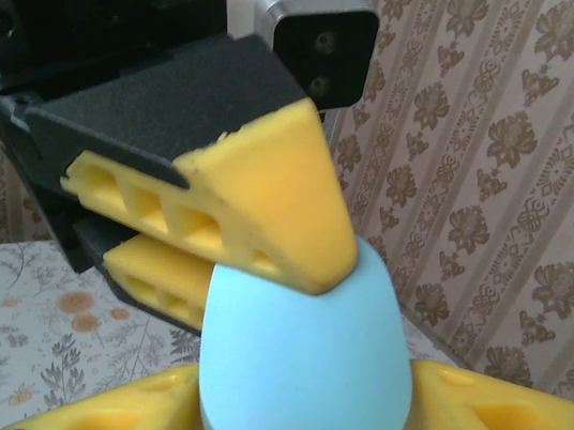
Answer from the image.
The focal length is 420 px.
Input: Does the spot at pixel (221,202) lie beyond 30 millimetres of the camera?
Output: yes
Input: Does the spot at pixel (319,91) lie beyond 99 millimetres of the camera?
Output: yes
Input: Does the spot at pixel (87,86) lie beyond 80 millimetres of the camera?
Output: yes
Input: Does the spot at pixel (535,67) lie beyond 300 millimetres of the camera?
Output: yes
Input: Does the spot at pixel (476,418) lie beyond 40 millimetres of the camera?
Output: yes
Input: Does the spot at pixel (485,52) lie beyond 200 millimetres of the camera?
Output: yes
